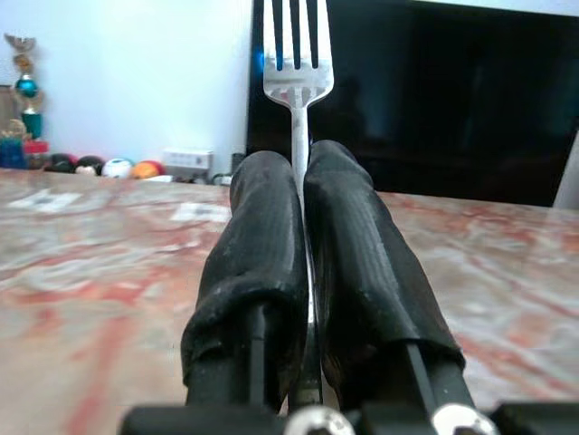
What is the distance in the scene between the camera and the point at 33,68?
1262 millimetres

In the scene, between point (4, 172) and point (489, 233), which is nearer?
point (489, 233)

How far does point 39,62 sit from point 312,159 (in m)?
1.535

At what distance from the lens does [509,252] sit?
0.622m

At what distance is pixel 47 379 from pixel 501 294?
20.14 inches

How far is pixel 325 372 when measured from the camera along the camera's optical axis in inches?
3.08

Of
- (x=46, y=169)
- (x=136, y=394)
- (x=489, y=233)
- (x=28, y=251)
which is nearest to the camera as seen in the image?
(x=136, y=394)

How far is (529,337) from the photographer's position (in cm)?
39.2

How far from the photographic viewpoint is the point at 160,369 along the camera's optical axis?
0.315m

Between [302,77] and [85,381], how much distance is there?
302 millimetres

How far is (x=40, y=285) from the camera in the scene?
415mm

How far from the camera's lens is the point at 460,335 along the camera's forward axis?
383mm

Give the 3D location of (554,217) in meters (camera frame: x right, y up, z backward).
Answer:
(0.651, -0.009, -0.886)

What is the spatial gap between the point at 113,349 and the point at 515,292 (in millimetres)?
489

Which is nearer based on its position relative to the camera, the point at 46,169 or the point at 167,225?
the point at 167,225

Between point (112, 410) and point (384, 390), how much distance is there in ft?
0.902

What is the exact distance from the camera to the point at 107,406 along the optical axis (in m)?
0.274

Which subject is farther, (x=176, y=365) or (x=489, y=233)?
(x=489, y=233)

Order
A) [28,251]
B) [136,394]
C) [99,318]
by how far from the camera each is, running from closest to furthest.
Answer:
[136,394] < [99,318] < [28,251]

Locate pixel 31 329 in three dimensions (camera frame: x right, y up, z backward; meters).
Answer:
(-0.243, -0.109, -0.345)

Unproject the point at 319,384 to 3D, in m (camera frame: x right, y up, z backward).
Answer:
(0.007, -0.038, -0.080)

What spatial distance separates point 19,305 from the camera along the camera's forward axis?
0.377 m

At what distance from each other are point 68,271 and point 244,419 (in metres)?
0.482
